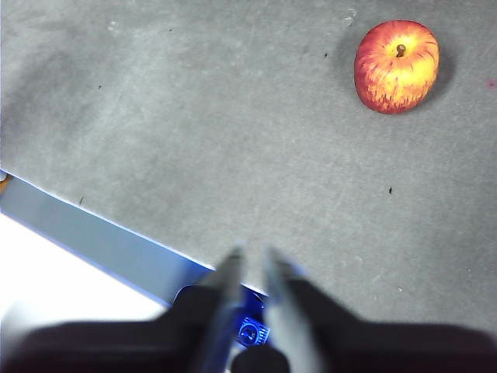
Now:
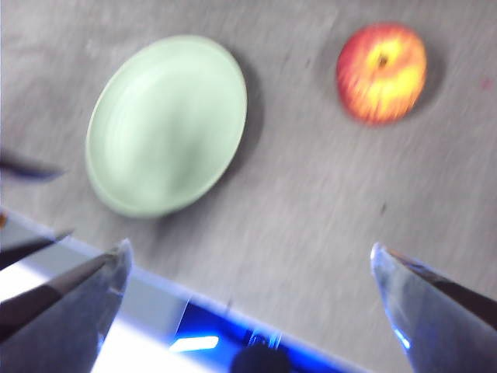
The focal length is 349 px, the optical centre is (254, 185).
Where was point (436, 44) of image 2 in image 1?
[447, 47]
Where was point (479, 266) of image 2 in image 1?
[476, 248]
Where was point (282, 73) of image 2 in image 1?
[300, 63]
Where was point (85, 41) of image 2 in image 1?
[109, 21]
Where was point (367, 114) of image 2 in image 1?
[381, 101]
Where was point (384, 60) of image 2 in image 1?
[402, 51]
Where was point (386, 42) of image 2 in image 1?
[404, 35]
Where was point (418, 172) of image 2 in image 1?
[424, 160]
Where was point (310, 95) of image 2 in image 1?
[326, 84]
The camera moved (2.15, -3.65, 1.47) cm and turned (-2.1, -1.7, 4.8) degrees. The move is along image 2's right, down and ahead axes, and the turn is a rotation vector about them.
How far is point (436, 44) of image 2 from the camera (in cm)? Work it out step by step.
Match in image 1: (447, 47)
Lens distortion: small
With the camera's turn undone = (447, 47) rotated by (2.1, 1.7, -4.8) degrees = (451, 13)
Parallax in y = 13 - 44 = -31 px
Pixels from centre = 13 - 185 = -172 px
Depth = (focal length * move down - pixels from centre * move ahead) / parallax = (349 * (-3.65) - (-172) * 1.47) / (-31) = (-1273.85 - (-252.84)) / (-31) = -1021.01 / (-31) = 32.9 cm
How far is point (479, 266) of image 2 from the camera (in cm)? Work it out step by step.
Match in image 1: (476, 248)
Lens distortion: small
With the camera's turn undone = (476, 248) rotated by (2.1, 1.7, -4.8) degrees = (494, 217)
Parallax in y = 217 - 266 = -49 px
Pixels from centre = 217 - 185 = 32 px
Depth = (focal length * move down - pixels from centre * move ahead) / parallax = (349 * (-3.65) - 32 * 1.47) / (-49) = (-1273.85 - 47.04) / (-49) = -1320.89 / (-49) = 27.0 cm
